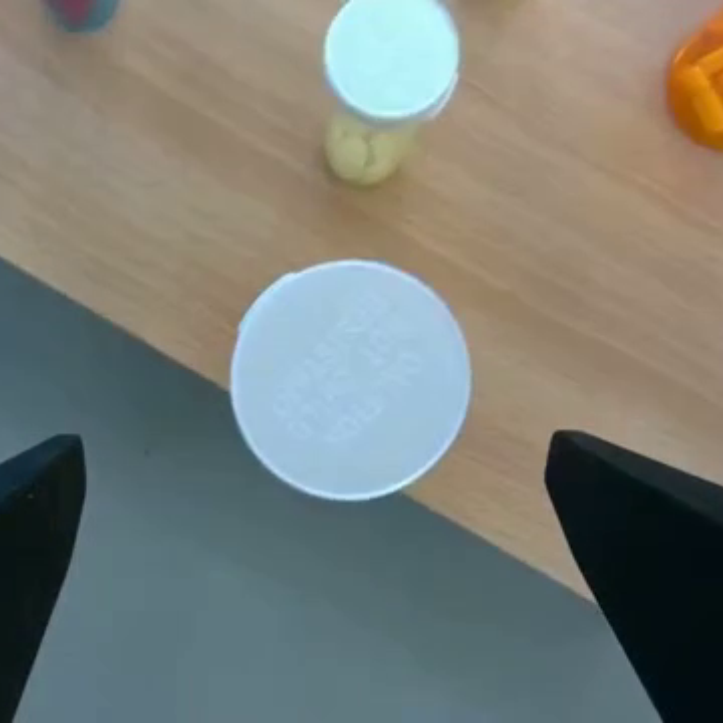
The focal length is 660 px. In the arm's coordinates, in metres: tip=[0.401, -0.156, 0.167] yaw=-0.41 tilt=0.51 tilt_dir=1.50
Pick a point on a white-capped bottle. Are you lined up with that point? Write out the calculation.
White-capped bottle: pixel (352, 376)
Spot straight below the gripper: (333, 467)
Offset right in the picture ≈ 0.003 m
Offset up in the picture ≈ 0.016 m
Picture right, in the arm's axes = (cos(yaw), sin(yaw)) = (cos(-0.41), sin(-0.41)) = (0.917, -0.399)
Picture up, in the arm's axes = (-sin(yaw), cos(yaw)) = (0.399, 0.917)
Move = offset right · picture right + offset up · picture up = 0.003 · (0.917, -0.399) + 0.016 · (0.399, 0.917) = (0.009, 0.013) m
New position = tip + move = (0.401, -0.156) + (0.009, 0.013) = (0.410, -0.143) m
Length of the move = √(0.009² + 0.013²) = 0.016 m
Lined up (within 0.02 m)? 0.016 < 0.02, so yes
